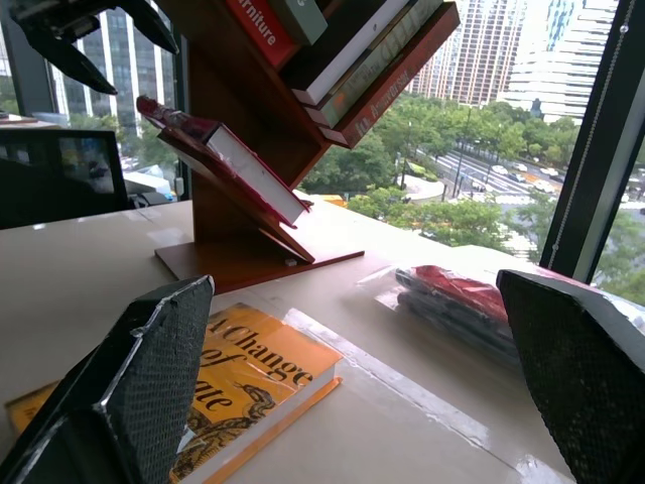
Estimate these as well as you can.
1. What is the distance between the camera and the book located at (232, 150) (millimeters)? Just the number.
375
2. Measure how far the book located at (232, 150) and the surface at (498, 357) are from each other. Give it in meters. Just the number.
0.314
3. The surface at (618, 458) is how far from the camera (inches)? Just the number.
2.4
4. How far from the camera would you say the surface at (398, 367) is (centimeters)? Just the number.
36.4
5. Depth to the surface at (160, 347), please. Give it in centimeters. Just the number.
7.1
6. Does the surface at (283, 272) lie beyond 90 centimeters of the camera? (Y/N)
N
